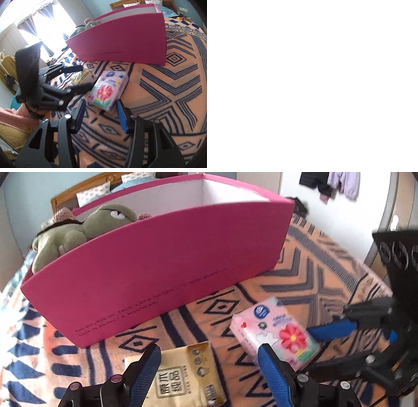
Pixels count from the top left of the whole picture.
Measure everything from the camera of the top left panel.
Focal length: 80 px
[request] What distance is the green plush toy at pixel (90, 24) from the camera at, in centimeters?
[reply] Maybe 19.3 centimeters.
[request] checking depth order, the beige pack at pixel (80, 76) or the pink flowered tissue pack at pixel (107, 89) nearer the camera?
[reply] The nearer one is the pink flowered tissue pack.
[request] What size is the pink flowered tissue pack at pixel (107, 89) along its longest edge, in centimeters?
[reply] 7.5 centimeters end to end.
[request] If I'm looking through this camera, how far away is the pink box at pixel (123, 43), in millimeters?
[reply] I'd estimate 131 millimeters.
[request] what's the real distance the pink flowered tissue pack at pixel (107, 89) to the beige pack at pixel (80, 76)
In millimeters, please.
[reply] Around 95 millimeters.
